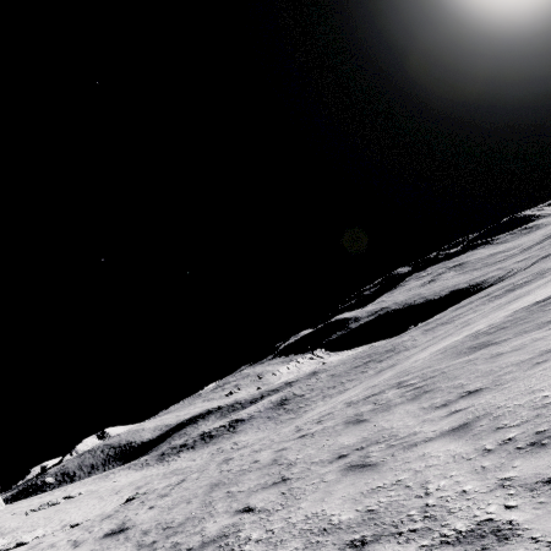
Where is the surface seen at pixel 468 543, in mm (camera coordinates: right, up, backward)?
(1288, -1795, -2322)

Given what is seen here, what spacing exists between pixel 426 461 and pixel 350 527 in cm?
146

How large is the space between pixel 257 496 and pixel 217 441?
54.7m

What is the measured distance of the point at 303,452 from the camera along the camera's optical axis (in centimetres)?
903

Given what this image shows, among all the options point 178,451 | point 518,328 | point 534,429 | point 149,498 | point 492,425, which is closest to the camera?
point 534,429

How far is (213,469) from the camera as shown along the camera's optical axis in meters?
14.6

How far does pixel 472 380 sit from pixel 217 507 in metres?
6.05

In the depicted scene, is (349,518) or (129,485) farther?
(129,485)

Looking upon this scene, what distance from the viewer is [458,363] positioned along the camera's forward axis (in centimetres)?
1156

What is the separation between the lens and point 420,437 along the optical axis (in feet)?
18.9

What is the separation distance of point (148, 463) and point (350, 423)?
212 feet

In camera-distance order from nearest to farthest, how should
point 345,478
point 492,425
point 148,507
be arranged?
point 492,425 < point 345,478 < point 148,507

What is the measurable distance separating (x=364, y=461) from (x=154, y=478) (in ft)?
149

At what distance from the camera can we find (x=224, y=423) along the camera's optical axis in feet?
224

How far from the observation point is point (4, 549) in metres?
14.5

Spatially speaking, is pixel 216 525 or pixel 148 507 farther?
pixel 148 507

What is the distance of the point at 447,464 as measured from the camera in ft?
13.1

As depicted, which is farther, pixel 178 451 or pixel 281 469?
pixel 178 451

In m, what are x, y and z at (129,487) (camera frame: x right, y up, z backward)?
(-15.55, -23.05, -41.47)

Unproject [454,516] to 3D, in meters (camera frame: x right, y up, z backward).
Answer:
(1.41, -1.90, -2.77)

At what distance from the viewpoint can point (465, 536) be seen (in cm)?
241

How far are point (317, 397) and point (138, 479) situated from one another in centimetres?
2485

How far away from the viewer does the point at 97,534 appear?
11.0m
